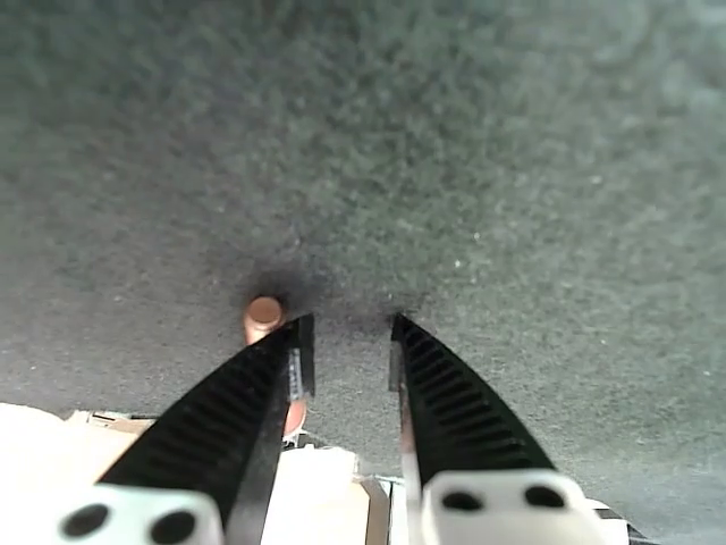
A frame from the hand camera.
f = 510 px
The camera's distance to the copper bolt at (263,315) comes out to 5.0 inches.
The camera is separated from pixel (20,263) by 5.6 inches.
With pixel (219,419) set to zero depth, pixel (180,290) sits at 1.6 inches.
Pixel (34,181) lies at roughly 4.1 inches from the camera.
